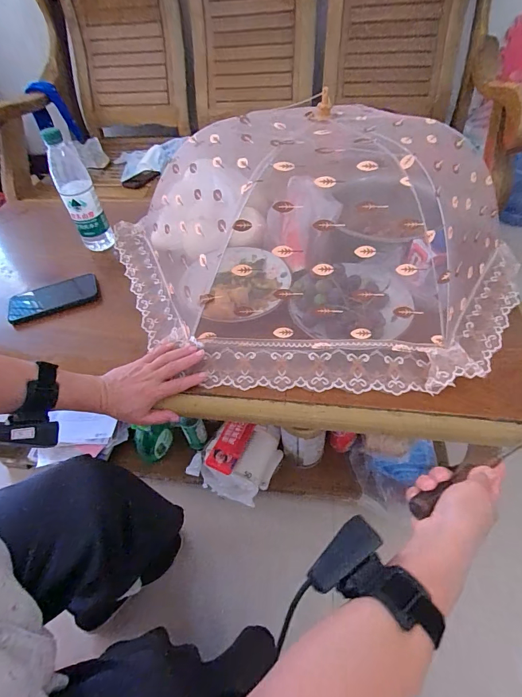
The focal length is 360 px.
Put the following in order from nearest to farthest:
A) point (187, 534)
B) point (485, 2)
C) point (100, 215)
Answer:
point (100, 215) → point (187, 534) → point (485, 2)

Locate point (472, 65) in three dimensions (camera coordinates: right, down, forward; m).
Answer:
(0.814, -1.088, 1.378)

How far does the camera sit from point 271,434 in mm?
852

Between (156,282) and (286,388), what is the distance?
33.9 centimetres

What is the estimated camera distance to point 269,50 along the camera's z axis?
1446 mm

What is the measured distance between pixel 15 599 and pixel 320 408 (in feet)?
1.244

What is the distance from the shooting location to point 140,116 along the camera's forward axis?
5.327 ft

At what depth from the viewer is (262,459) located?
0.832 m

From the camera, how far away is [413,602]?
0.886ft

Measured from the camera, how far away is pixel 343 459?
84.8 cm

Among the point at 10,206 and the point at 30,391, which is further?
the point at 10,206

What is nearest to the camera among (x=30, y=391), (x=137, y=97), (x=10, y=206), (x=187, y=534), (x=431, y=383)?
(x=30, y=391)

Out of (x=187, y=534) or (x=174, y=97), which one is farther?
(x=174, y=97)

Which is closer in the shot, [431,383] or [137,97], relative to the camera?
[431,383]

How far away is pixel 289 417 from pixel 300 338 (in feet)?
0.379

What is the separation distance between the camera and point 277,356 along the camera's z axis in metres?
0.520

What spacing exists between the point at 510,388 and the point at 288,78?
1551 millimetres

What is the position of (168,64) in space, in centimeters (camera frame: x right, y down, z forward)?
(-38.1, -116.8, 147.4)

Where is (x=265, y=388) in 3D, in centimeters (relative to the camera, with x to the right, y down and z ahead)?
(0.7, 5.8, 52.1)

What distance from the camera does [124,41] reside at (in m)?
1.448

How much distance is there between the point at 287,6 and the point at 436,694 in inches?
81.68

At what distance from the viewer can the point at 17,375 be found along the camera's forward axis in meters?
0.433

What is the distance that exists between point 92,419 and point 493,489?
0.813m
